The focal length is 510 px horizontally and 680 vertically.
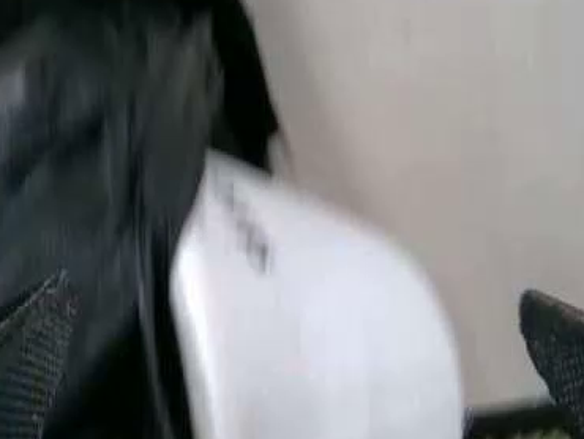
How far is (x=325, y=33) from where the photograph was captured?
406 millimetres

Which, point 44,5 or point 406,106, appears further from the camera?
point 406,106

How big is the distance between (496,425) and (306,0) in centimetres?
47.0

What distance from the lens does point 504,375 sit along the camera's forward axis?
61.1cm

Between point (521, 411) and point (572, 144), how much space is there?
0.950ft

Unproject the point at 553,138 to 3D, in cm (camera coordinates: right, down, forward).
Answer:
(20.8, -4.8, 44.9)

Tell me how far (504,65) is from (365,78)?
102 millimetres

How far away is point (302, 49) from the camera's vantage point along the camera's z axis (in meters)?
0.41

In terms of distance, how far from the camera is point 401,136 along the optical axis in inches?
17.77

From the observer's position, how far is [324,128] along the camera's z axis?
1.474 feet

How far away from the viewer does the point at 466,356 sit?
0.60 metres

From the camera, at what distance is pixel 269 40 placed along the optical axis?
1.337 feet

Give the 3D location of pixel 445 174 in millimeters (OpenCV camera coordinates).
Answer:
(131, -28, 471)

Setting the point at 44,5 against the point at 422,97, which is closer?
the point at 44,5

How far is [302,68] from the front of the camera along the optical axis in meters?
0.42

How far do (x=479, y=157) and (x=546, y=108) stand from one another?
0.06 metres

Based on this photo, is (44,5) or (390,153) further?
(390,153)

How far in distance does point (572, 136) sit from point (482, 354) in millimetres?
220

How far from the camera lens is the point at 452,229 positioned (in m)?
0.50

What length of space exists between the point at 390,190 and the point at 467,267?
0.11 metres

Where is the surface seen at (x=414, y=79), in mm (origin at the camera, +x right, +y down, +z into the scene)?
(93, -80, 424)
